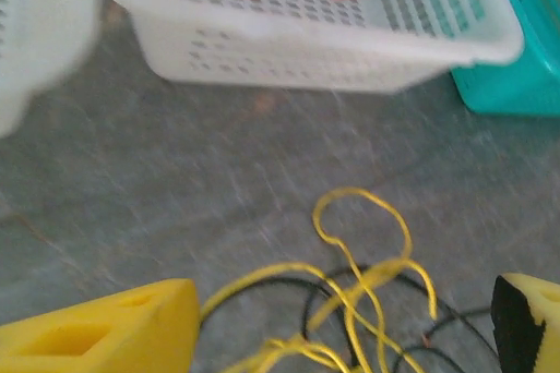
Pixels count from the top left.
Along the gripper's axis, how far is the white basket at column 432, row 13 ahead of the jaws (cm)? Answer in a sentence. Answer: Only counting the approach direction, the white basket at column 432, row 13 is forward of the fingertip plane by 28.3 cm.
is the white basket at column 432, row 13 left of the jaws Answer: No
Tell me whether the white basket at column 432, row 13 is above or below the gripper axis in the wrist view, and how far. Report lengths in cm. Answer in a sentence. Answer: According to the wrist camera, the white basket at column 432, row 13 sits relative to the claw's center line at 1.4 cm up.
